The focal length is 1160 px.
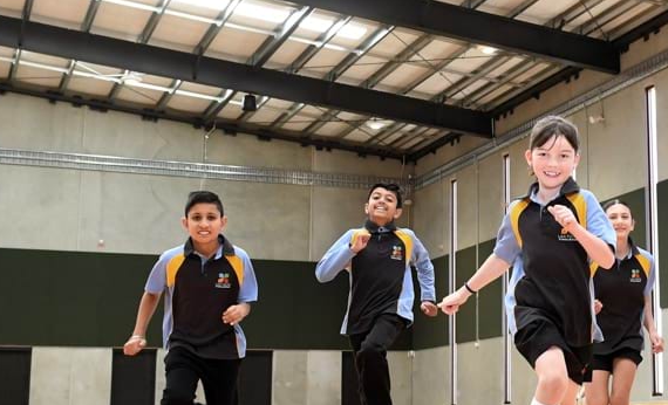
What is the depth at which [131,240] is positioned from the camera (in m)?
35.8

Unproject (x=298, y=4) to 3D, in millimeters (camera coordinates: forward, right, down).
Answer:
(24449, -737, -4165)

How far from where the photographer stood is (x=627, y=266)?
29.4 feet

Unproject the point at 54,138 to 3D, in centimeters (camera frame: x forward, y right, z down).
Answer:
(3582, -830, -192)

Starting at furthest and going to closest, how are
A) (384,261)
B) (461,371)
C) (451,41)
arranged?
(461,371), (451,41), (384,261)

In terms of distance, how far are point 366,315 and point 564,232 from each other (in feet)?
13.8

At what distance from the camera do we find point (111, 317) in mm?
35028

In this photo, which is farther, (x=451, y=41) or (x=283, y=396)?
(x=283, y=396)

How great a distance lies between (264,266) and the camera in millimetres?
36724

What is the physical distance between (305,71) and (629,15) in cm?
951

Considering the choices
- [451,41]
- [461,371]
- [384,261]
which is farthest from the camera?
[461,371]

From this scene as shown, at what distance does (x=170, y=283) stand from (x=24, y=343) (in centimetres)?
2785

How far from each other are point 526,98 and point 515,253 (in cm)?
2559

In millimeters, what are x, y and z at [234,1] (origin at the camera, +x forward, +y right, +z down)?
(26935, -2250, -4616)

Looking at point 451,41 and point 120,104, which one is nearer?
point 451,41

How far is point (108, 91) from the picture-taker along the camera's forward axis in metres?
35.4

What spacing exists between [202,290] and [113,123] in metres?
29.7

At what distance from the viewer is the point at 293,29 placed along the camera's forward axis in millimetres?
27807

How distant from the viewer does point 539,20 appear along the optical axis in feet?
85.7

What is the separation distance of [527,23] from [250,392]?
52.2 ft

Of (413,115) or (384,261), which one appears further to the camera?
(413,115)

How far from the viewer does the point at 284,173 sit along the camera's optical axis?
37.7m

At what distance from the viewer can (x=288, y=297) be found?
36880 millimetres
